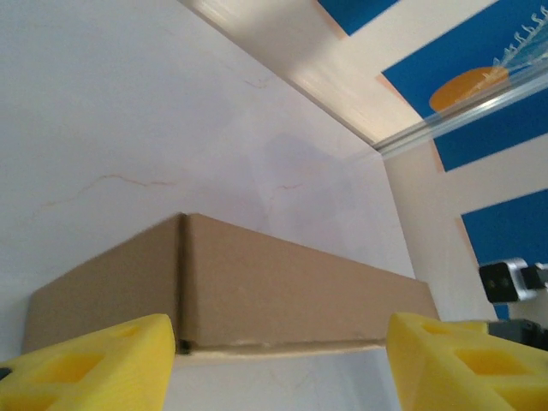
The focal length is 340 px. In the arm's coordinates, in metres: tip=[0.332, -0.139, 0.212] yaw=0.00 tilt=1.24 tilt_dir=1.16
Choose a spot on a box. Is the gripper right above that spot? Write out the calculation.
Box: at (282, 287)
Spot straight below the gripper: (209, 346)
Gap right in the image ~ 0.039 m
Gap up in the image ~ 0.031 m
Image right, in the arm's axes = (cos(yaw), sin(yaw)) = (cos(0.00), sin(0.00)) = (1.000, 0.000)
Image up, in the arm's axes = (-sin(yaw), cos(yaw)) = (0.000, 1.000)
Move = gap right * image right + gap up * image up = 0.039 * (1.000, 0.000) + 0.031 * (0.000, 1.000) = (0.039, 0.031) m
New position = tip + move = (0.332, -0.139) + (0.039, 0.031) = (0.371, -0.108) m
Distance to move = sqrt(0.039**2 + 0.031**2) = 0.050 m
Lined up (within 0.02 m)? 0.050 >= 0.02, so no
